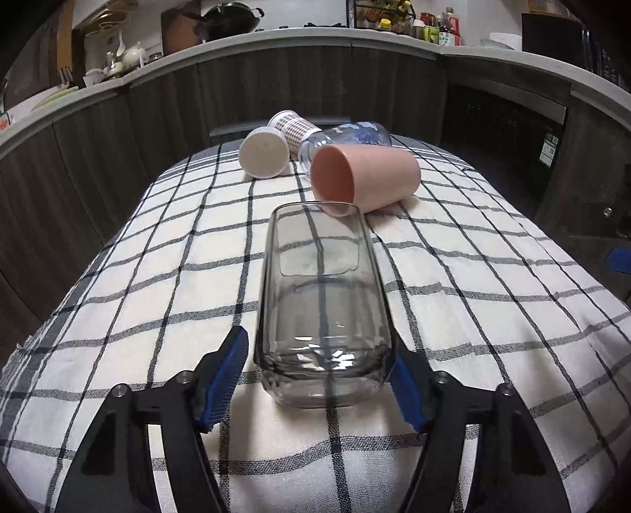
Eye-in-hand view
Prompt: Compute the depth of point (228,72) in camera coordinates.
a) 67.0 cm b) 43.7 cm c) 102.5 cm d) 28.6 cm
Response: a

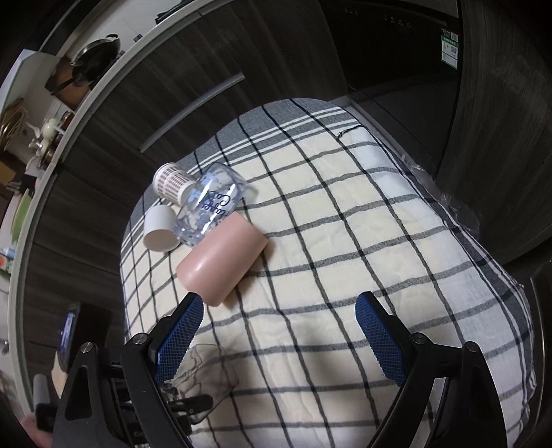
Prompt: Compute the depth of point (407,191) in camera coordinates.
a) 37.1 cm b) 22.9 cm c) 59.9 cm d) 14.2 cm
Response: b

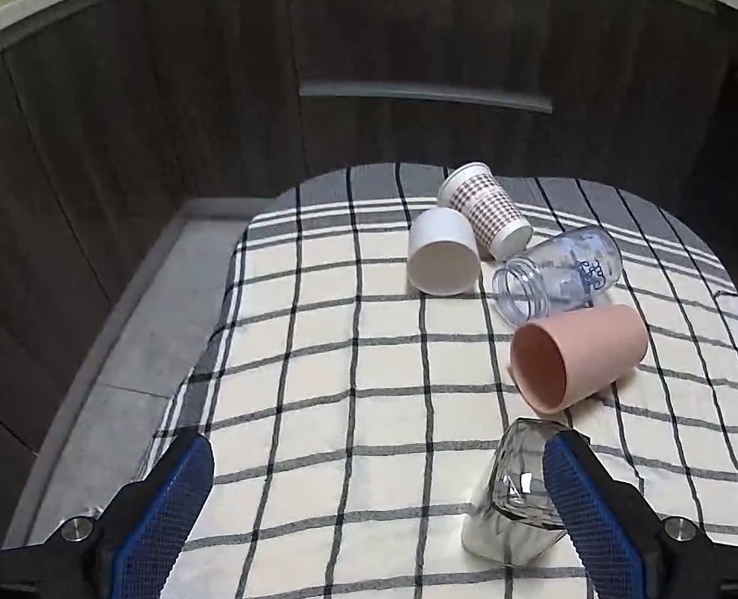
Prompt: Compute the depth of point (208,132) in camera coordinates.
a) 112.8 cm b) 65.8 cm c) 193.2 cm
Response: a

